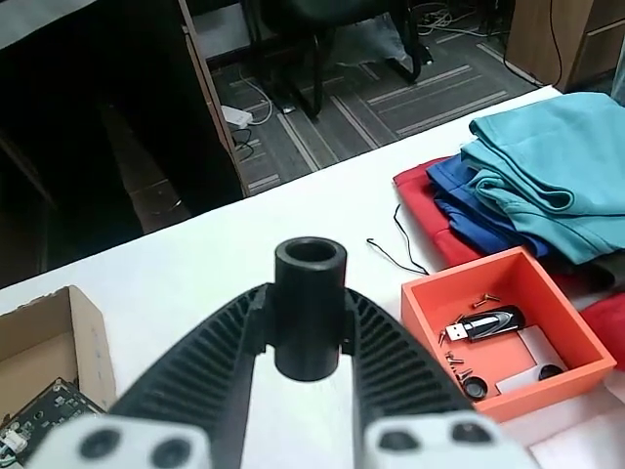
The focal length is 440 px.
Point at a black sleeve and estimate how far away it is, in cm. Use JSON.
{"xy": [310, 292], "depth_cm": 12.0}
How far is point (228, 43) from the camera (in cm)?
207.8
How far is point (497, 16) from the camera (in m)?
2.251
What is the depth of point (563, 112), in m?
0.425
